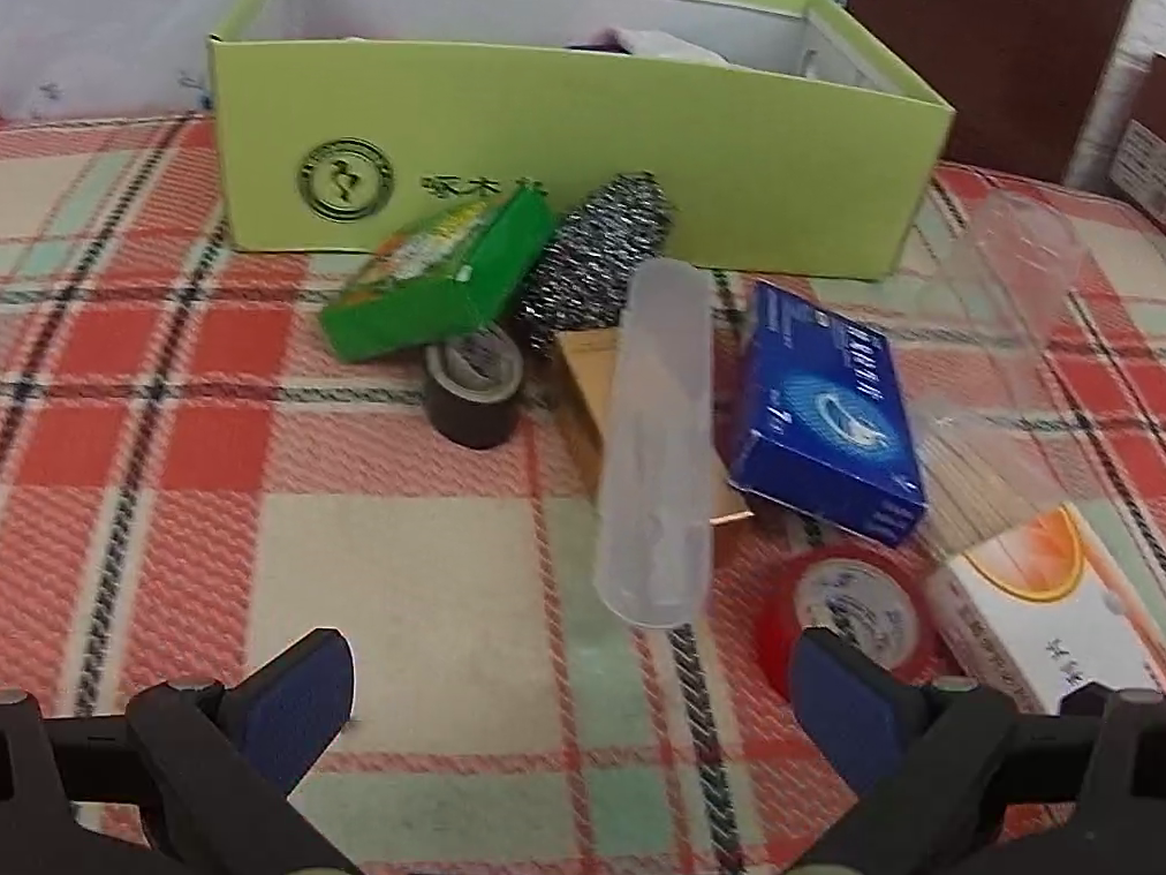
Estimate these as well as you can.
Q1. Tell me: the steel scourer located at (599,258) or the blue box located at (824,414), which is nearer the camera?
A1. The blue box

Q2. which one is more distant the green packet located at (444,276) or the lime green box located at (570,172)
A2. The lime green box

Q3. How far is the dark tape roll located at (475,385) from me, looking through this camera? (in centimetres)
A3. Roughly 25.1 centimetres

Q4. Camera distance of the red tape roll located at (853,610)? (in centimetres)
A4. Roughly 21.2 centimetres

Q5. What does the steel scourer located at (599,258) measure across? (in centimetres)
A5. Roughly 3.0 centimetres

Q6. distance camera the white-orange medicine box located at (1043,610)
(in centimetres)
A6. Roughly 21.1 centimetres

